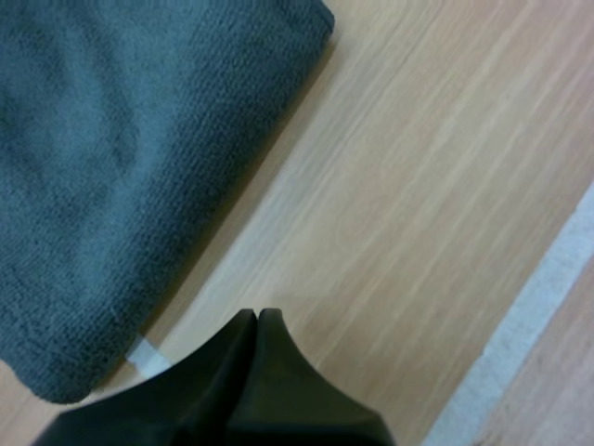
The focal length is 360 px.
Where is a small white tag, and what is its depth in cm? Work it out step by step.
Position in the image: (148, 356)
Edges: (136, 369), (156, 349)
Size in the image = sqrt((156 - 136)^2 + (369 - 349)^2) = 28 px
Physical size ≈ 1.2 cm
Depth = focal length * physical size / size in the image = 360 * 1.2 / 28 = 15.4 cm
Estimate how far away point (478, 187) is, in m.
0.130
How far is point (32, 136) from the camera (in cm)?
16.4
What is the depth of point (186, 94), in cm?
14.1
